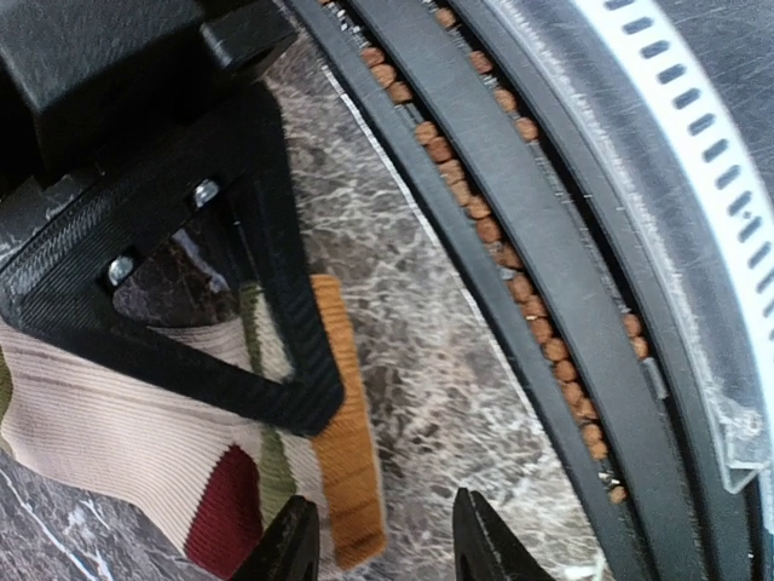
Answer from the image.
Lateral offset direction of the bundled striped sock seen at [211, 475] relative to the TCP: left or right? Easy: left.
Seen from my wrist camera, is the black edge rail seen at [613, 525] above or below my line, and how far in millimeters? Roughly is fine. Shift 43 millimetres down to line up.
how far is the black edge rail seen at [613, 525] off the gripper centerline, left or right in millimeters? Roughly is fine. Probably 87 millimetres right.
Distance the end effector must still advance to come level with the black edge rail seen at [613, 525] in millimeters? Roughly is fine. Roughly 14 millimetres.
